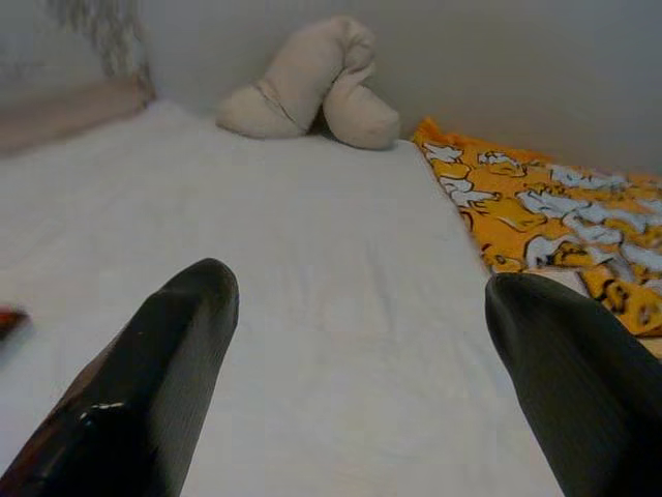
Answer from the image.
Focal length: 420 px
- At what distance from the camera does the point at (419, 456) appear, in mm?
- That's 311 millimeters.
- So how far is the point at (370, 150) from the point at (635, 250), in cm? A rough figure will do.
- Somewhere around 59 centimeters.
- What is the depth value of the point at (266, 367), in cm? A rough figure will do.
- The camera is 37 centimeters from the point at (266, 367).
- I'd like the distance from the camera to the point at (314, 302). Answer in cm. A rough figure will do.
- 46 centimeters from the camera.
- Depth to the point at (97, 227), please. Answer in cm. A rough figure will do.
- The point at (97, 227) sits about 54 centimeters away.
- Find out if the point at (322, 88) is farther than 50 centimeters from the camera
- yes
